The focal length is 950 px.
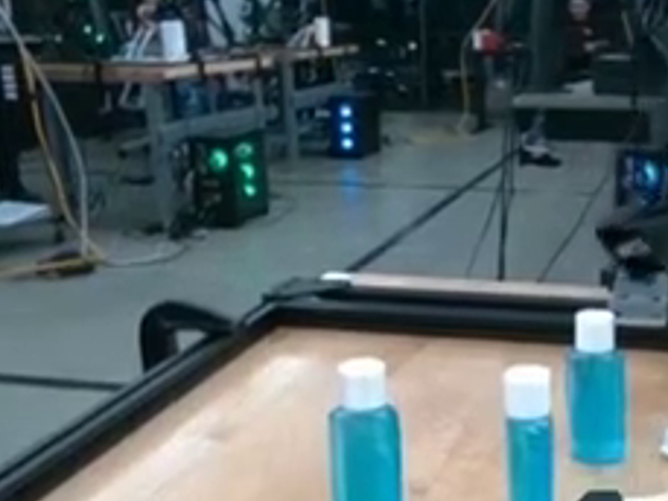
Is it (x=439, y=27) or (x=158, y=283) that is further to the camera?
(x=439, y=27)

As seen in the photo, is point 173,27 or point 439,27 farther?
point 439,27

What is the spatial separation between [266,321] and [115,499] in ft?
0.944

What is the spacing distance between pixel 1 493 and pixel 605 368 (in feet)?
1.075

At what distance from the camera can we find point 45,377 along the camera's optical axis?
329.4 centimetres

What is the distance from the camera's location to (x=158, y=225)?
17.167ft

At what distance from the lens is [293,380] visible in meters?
0.706

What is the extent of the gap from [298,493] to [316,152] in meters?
6.065

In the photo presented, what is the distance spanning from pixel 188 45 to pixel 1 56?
0.886 m

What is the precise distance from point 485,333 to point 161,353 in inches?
10.05

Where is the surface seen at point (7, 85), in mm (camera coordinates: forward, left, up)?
(5110, 1509, 765)

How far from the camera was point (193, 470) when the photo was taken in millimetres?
576

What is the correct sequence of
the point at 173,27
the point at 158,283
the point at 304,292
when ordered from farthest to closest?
1. the point at 173,27
2. the point at 158,283
3. the point at 304,292

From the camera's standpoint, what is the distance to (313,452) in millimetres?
584

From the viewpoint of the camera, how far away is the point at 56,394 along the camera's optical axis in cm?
315.0

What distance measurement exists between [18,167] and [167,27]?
1.046 meters

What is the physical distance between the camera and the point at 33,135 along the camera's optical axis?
530.2cm

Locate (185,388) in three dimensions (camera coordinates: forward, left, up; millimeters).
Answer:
(698, 101, -99)

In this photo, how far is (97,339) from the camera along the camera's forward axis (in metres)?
3.624

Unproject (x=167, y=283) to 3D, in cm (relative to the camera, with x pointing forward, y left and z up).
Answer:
(429.3, 67.7, -15.5)

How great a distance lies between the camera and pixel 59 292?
13.960 feet

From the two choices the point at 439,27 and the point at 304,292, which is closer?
the point at 304,292

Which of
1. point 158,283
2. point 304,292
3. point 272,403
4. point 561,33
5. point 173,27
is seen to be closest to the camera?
point 272,403
